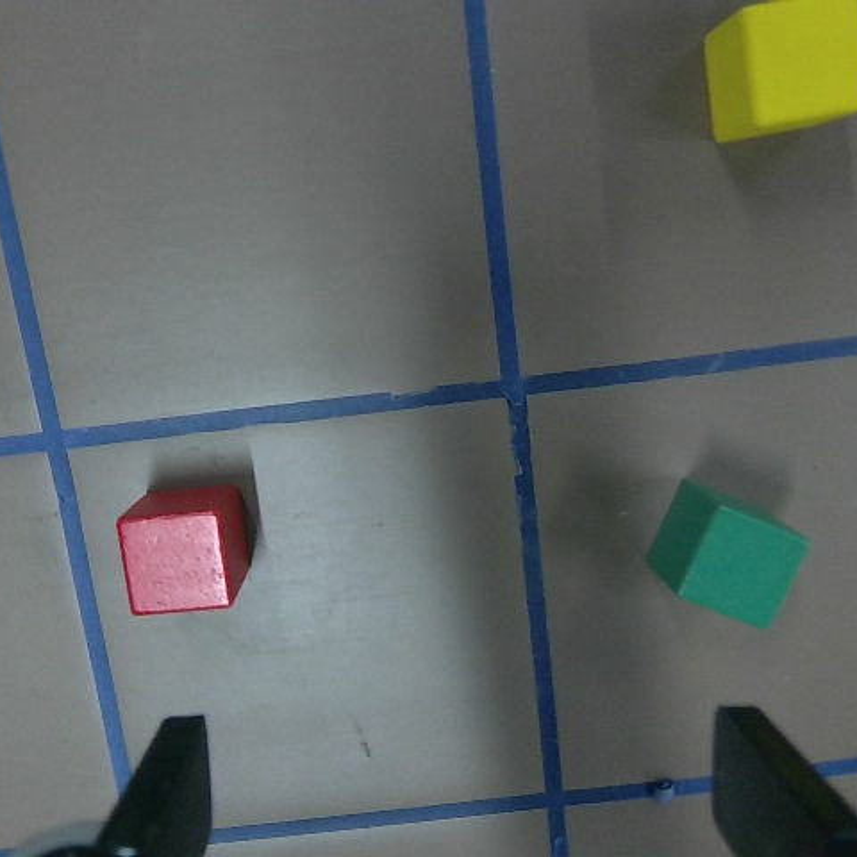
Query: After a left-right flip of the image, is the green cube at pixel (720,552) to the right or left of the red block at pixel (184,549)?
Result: left
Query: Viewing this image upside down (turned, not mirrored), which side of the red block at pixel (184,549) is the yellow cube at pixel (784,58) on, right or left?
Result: left
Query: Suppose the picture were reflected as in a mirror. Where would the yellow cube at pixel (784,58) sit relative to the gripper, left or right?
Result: left
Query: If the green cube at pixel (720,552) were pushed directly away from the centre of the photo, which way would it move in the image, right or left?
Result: right
